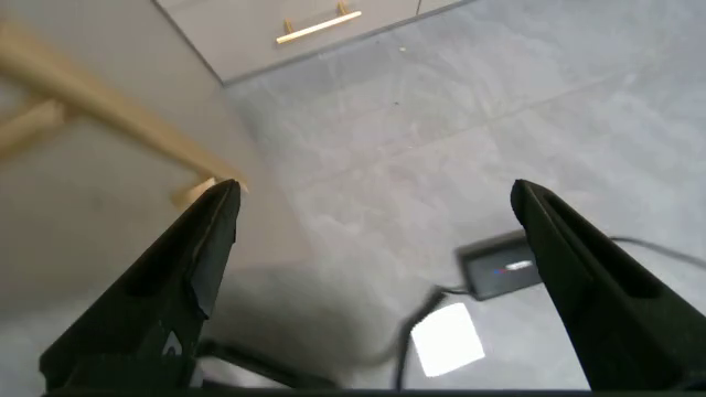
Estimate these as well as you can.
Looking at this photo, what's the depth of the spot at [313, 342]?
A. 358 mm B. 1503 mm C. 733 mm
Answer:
C.
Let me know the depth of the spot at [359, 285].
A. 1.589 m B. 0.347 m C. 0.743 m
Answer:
C.
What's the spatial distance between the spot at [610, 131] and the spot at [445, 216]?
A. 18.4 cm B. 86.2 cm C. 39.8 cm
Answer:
C.
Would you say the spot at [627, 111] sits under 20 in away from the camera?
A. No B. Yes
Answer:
A.
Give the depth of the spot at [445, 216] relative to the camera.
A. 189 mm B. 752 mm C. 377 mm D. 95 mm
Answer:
B.
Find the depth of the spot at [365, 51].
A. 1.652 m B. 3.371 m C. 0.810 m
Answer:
C.
